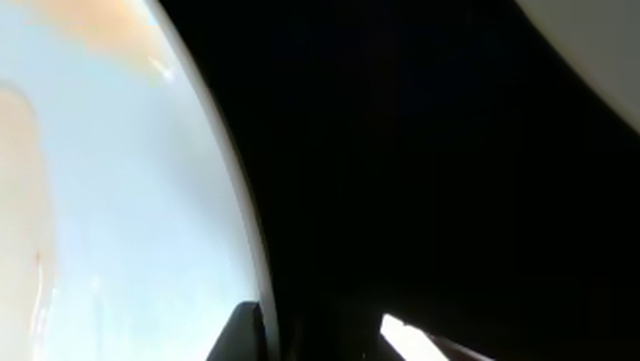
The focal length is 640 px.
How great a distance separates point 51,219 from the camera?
11.1 centimetres

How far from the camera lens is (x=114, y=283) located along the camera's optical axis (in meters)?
0.110

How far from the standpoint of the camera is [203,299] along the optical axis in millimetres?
107

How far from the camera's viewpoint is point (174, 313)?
109 millimetres

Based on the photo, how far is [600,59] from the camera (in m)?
0.072

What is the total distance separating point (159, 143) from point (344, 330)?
0.043m

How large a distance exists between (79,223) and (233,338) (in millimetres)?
44

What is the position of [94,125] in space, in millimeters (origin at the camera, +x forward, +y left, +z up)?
(106, 39, 9)

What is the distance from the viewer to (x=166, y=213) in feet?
0.345

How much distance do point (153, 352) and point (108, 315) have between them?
1.0cm

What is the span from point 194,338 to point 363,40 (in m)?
0.057

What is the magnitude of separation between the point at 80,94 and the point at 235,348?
0.054 m

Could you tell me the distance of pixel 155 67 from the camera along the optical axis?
10.0cm

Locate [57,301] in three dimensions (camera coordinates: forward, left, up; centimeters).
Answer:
(11.4, 4.8, -2.2)

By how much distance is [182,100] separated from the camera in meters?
0.100

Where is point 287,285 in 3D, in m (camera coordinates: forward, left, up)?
(0.106, 0.006, -0.017)

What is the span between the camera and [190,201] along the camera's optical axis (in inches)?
4.08

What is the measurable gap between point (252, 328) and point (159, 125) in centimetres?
3.8
